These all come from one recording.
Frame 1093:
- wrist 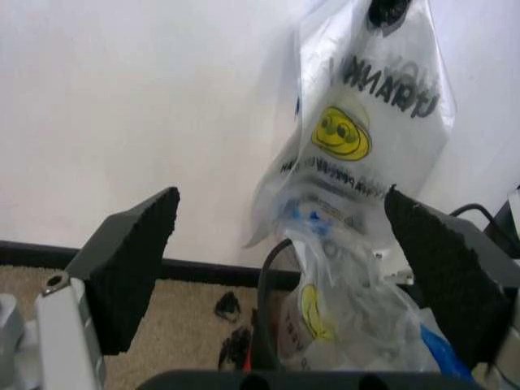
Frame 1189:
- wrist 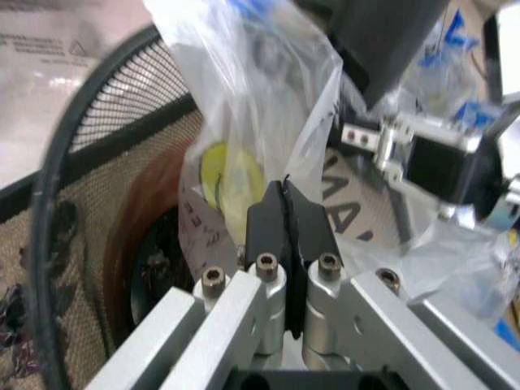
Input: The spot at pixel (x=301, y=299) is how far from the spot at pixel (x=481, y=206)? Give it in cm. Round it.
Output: 14
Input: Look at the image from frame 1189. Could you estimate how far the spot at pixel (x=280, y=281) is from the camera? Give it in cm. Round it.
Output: 9
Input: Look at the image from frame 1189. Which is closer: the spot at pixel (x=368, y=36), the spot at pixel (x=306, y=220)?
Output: spot at pixel (x=306, y=220)
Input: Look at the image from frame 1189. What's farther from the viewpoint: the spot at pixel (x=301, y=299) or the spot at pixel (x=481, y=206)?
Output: spot at pixel (x=481, y=206)
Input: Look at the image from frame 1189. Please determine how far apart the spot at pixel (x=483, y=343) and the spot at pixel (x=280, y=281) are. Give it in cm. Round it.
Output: 5
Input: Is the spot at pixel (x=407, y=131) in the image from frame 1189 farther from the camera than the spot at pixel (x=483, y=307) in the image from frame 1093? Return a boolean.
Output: True
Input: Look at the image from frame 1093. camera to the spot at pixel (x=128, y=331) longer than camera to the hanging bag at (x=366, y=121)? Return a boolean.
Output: False
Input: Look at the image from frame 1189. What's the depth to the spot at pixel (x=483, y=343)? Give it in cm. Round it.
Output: 6
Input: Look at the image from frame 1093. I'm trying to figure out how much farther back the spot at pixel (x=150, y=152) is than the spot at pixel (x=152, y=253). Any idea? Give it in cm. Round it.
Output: 37
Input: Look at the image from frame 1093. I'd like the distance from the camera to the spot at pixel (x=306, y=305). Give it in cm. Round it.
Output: 39
